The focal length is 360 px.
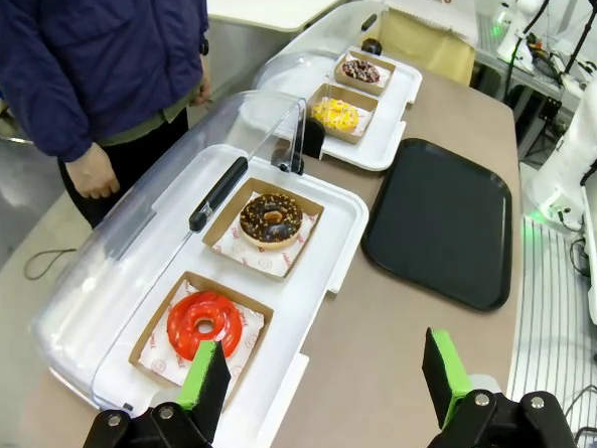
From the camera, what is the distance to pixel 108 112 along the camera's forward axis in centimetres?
52.5

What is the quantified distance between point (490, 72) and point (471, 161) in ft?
5.832

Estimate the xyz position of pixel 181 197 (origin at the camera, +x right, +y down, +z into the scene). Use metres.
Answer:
(-0.190, -0.044, 0.569)

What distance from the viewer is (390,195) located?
62.7 cm

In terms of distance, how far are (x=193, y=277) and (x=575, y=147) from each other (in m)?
0.949

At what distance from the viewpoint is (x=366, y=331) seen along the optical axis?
1.542 ft

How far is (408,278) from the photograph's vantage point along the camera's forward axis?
20.62 inches

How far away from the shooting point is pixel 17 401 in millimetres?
1052

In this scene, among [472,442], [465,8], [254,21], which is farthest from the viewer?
[465,8]

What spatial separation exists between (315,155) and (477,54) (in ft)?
4.120

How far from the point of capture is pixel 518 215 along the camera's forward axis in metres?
0.648

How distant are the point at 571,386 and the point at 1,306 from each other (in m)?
2.091

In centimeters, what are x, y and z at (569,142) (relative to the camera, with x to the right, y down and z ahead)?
(71.6, -23.0, 76.4)

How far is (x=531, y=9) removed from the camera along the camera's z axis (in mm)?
1157

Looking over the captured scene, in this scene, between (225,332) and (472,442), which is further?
(225,332)

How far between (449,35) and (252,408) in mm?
1565

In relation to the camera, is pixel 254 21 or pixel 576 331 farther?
pixel 254 21

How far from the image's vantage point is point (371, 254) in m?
0.541

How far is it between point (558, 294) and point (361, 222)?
1.908 ft

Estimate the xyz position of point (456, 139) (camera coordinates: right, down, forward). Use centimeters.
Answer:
(36.3, -20.0, 77.3)

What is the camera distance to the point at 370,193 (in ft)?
2.069

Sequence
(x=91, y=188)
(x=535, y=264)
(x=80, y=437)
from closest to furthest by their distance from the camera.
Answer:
(x=80, y=437)
(x=91, y=188)
(x=535, y=264)

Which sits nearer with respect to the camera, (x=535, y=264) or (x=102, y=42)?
(x=102, y=42)
